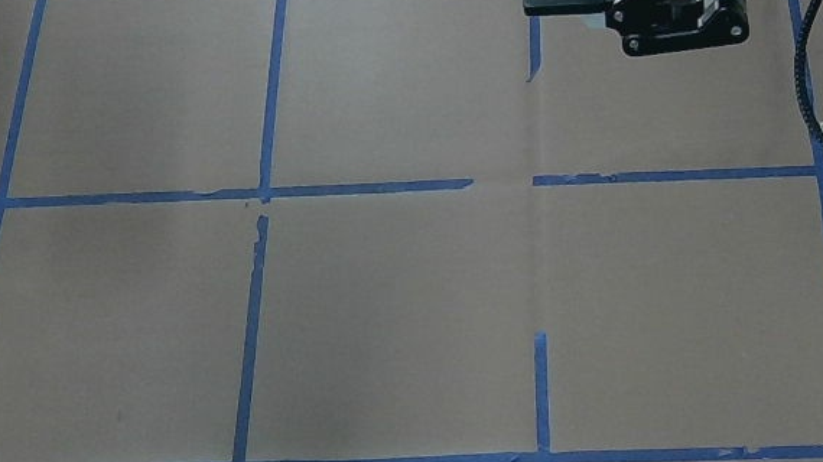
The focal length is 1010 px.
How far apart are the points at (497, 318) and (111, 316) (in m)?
0.33
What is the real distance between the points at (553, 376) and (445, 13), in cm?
36.5
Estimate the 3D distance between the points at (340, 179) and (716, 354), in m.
0.36
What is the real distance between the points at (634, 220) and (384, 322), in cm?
22.8
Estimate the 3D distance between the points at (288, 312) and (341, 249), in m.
0.07
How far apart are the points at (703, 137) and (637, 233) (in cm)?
11.1
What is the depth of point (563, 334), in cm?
82.8
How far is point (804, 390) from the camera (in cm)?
79.7
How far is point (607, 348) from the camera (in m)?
0.82
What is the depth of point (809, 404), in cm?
79.4
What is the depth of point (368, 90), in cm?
93.4
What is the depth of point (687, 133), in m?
0.90
